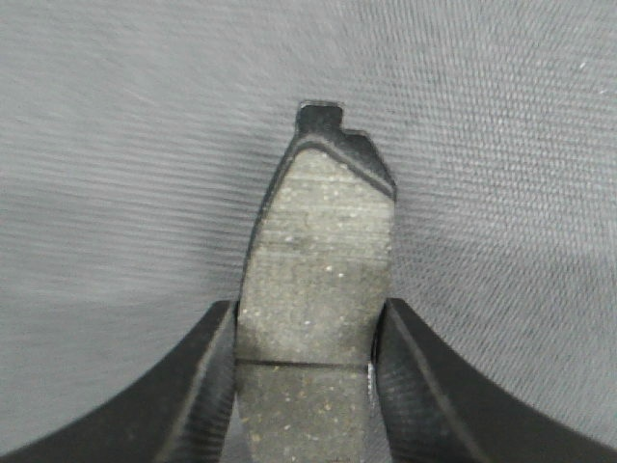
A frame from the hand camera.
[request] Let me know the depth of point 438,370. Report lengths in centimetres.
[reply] approx. 8cm
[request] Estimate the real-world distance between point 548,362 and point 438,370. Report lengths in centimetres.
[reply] approx. 8cm
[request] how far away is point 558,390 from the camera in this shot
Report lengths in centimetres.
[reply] approx. 14cm
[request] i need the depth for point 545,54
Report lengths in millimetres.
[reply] approx. 133mm
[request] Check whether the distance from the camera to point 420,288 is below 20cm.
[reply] yes
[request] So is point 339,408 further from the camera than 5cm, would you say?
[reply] yes
